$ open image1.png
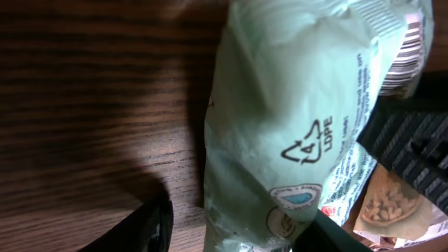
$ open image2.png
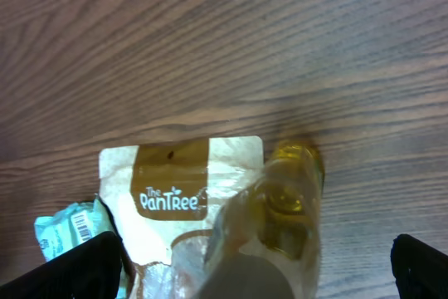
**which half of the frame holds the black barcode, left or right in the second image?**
left

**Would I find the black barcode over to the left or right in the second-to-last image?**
right

